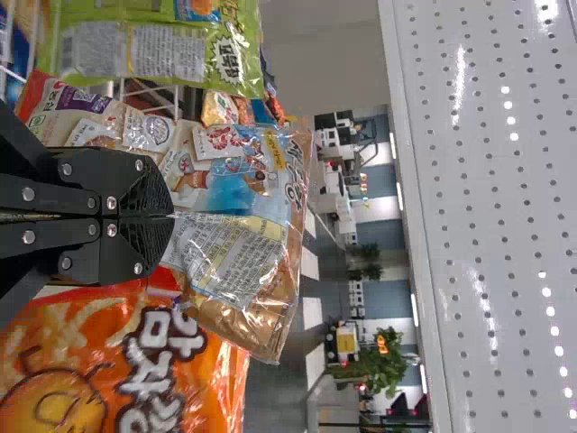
Question: The spot at pixel column 226, row 353 or the spot at pixel column 332, row 382, farther from camera? Answer in JSON.
Answer: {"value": "spot at pixel column 332, row 382"}

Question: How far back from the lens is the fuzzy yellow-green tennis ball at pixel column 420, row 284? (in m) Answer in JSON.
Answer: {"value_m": null}

Question: Distance of the spot at pixel column 148, row 16 from the lens? (in m) Answer in JSON.
Answer: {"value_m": 0.367}

